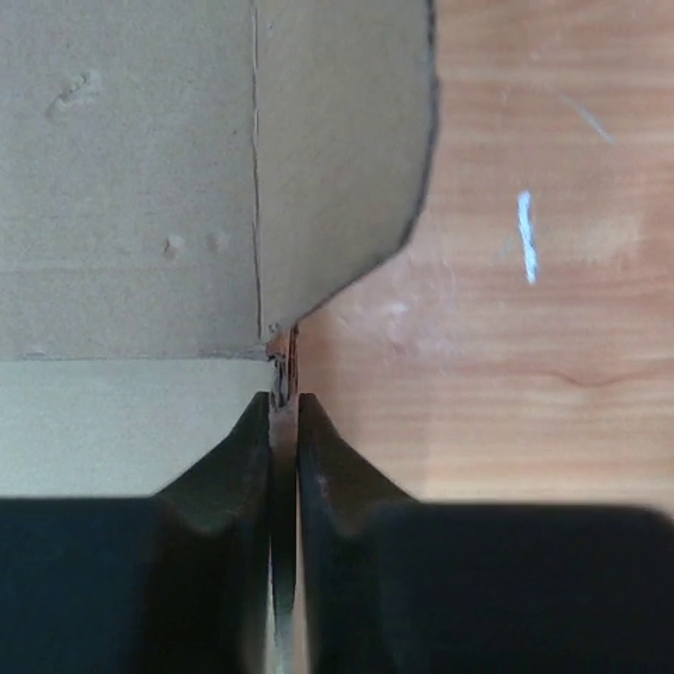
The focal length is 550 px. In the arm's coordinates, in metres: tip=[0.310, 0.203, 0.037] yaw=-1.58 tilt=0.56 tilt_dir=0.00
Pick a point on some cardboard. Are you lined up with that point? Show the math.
Cardboard: at (149, 179)
Going straight down, the gripper lands at: (270, 379)
Offset right in the picture ≈ -0.032 m
Offset up in the picture ≈ 0.059 m
Picture right, in the arm's axes = (cos(yaw), sin(yaw)) = (cos(-1.58), sin(-1.58)) = (-0.009, -1.000)
Picture up, in the arm's axes = (-sin(yaw), cos(yaw)) = (1.000, -0.009)
Move = offset right · picture right + offset up · picture up = -0.032 · (-0.009, -1.000) + 0.059 · (1.000, -0.009) = (0.059, 0.031) m
Target = tip + move = (0.310, 0.203) + (0.059, 0.031) = (0.369, 0.234) m
Length of the move = √(0.059² + 0.031²) = 0.067 m
Lined up (within 0.02 m)? 0.067 ≥ 0.02, so no
